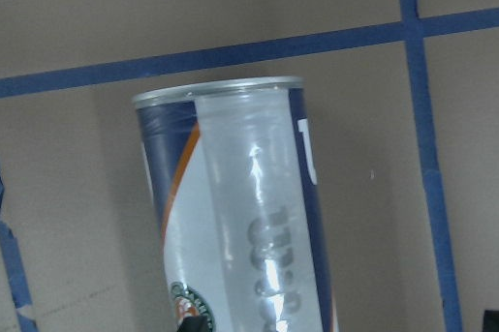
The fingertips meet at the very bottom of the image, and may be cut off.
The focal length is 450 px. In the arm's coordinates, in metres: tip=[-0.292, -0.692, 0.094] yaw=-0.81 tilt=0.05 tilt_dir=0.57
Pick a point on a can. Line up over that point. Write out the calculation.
Can: pixel (233, 178)
Spot straight below the gripper: (335, 290)
Gap right in the picture ≈ -0.040 m
Gap up in the picture ≈ 0.052 m
Picture right, in the arm's axes = (cos(yaw), sin(yaw)) = (cos(-0.81), sin(-0.81)) = (0.689, -0.724)
Picture up, in the arm's axes = (-sin(yaw), cos(yaw)) = (0.724, 0.689)
Move = gap right * picture right + gap up * picture up = -0.040 * (0.689, -0.724) + 0.052 * (0.724, 0.689) = (0.010, 0.065) m
New position = tip + move = (-0.292, -0.692) + (0.010, 0.065) = (-0.282, -0.627) m
Distance to move = sqrt(0.010^2 + 0.065^2) = 0.066 m
Lined up already (within 0.02 m)? 0.066 >= 0.02, so no
